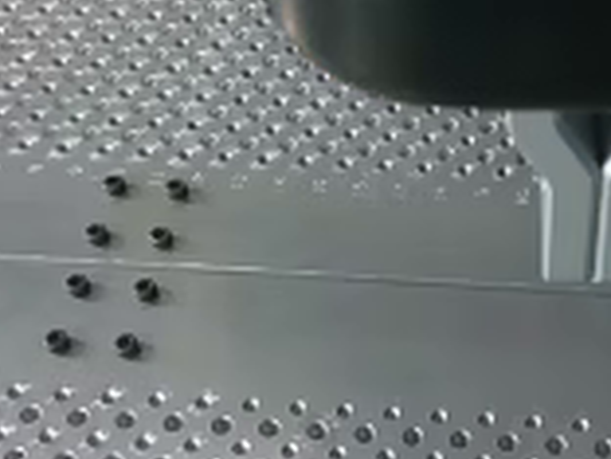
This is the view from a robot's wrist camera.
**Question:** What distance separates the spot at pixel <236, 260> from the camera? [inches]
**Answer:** ~22.2in

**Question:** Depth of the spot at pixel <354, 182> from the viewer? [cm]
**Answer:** ~58.6cm

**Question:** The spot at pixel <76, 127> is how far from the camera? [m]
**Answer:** ~0.629m

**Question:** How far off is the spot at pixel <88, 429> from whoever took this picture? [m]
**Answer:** ~0.516m

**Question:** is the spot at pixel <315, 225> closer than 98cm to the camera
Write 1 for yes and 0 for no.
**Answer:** 1

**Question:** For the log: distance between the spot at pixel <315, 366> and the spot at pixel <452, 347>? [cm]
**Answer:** ~6.0cm

